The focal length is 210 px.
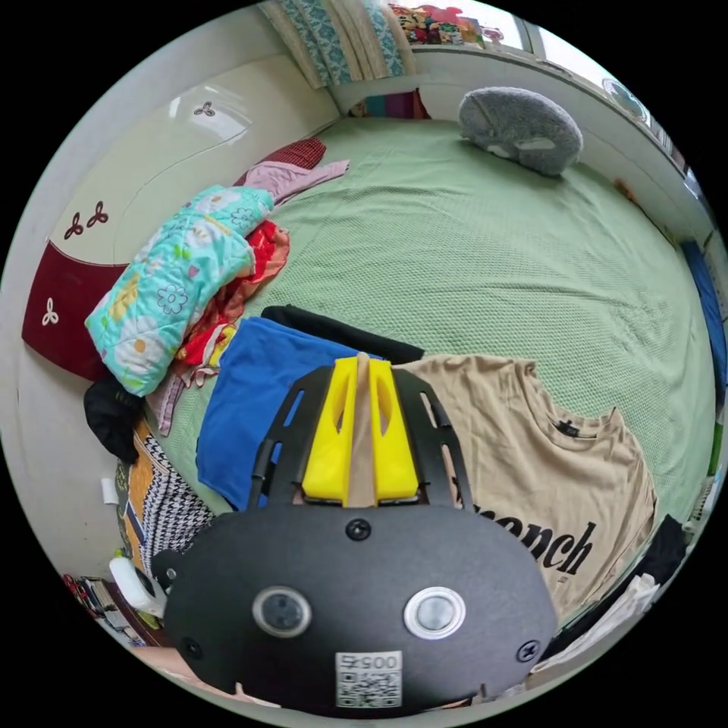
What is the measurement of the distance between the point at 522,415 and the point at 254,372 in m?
0.353

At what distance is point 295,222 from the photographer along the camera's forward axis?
0.428 metres

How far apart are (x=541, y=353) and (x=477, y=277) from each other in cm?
14.4

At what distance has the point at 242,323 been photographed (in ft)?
0.862

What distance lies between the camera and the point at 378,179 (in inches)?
15.85

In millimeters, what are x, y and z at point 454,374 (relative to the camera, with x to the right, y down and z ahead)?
(112, 7, 253)

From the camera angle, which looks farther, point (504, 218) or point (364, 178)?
point (364, 178)

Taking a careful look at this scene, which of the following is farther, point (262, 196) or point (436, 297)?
point (262, 196)

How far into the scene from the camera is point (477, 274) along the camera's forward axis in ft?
0.918

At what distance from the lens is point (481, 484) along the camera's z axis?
0.215 meters

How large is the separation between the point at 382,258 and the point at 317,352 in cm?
20.2

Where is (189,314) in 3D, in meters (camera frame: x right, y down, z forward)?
(-0.327, -0.100, 0.305)

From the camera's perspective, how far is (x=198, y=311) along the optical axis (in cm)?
31.9

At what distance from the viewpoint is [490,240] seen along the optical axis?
29.1 centimetres

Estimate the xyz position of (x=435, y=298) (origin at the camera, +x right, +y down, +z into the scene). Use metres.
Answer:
(0.100, -0.100, 0.285)

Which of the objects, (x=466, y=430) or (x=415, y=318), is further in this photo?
(x=415, y=318)

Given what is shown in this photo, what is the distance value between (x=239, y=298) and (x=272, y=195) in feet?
1.227

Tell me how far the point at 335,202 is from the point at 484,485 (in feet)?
2.021

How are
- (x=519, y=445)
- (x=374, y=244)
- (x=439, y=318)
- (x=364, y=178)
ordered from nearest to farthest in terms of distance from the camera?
(x=519, y=445)
(x=439, y=318)
(x=374, y=244)
(x=364, y=178)

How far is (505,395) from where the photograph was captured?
0.760 feet

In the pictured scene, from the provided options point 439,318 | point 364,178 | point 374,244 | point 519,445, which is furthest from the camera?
point 364,178

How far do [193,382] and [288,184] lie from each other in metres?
0.602

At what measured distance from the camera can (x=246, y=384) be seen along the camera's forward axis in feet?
0.837
